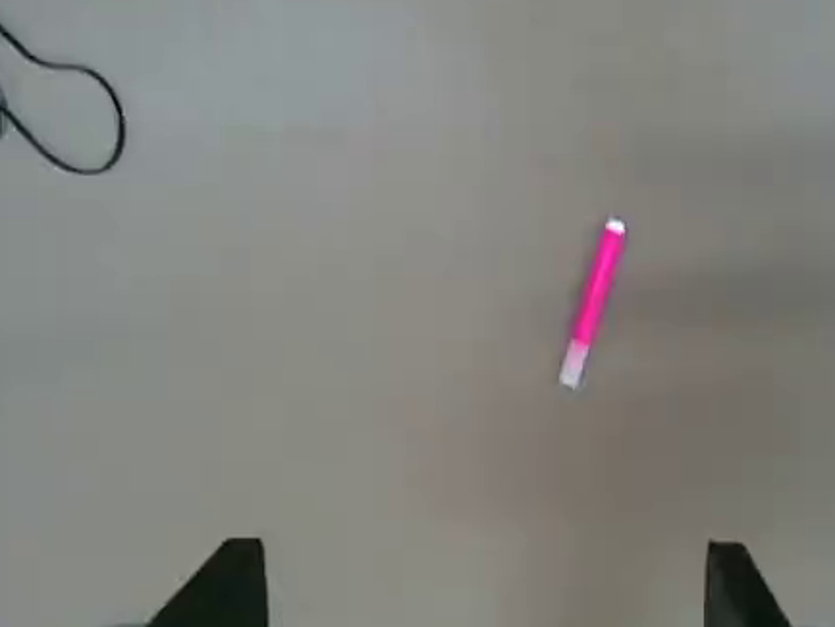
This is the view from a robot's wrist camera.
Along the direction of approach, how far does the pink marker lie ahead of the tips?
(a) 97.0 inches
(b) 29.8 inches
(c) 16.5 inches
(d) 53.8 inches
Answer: c
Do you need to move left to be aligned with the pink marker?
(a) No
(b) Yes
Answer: a
